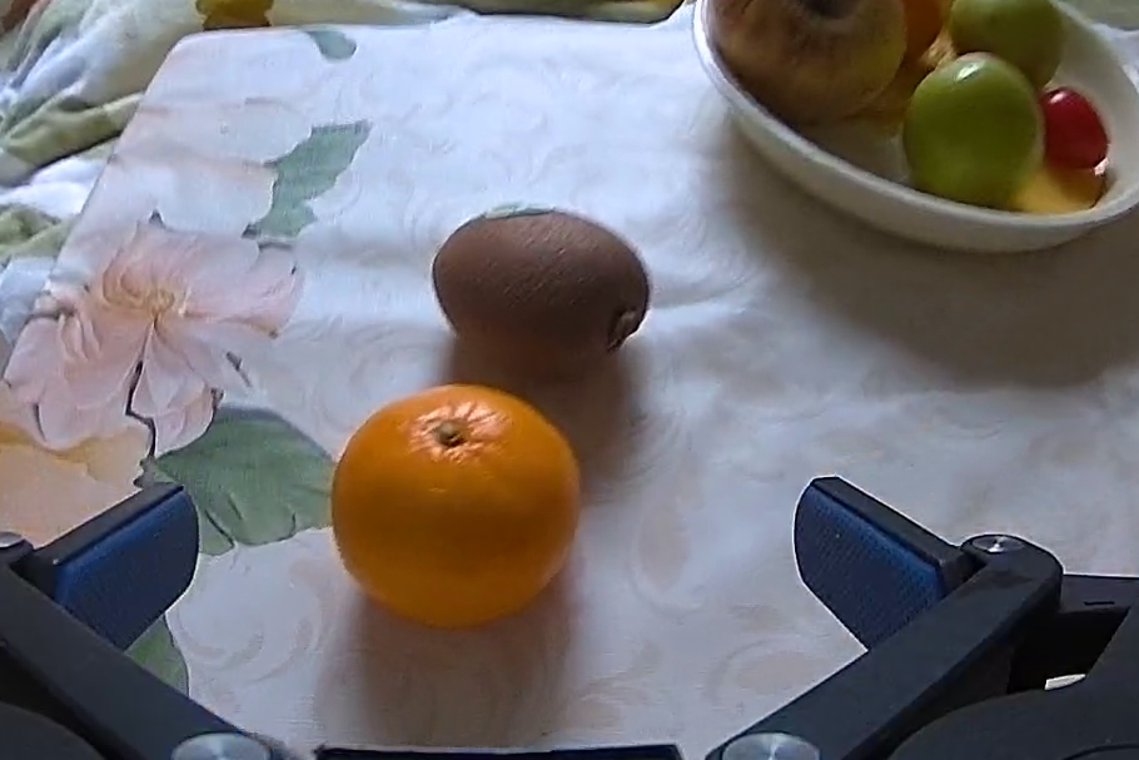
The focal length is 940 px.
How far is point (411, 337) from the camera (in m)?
0.281
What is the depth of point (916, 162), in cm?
29.4
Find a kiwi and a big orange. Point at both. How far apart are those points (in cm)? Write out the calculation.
Kiwi: pixel (540, 292), depth ≈ 24.6 cm
Big orange: pixel (456, 485), depth ≈ 19.5 cm
Gap across the image ≈ 4.5 cm
Depth gap = 24.6 - 19.5 = 5.1 cm
Total distance = sqrt(gap across the image^2 + depth gap^2) = sqrt(4.5^2 + 5.1^2) = 6.8 cm
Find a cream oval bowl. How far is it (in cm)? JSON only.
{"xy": [873, 185], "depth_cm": 27.0}
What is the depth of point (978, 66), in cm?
27.8
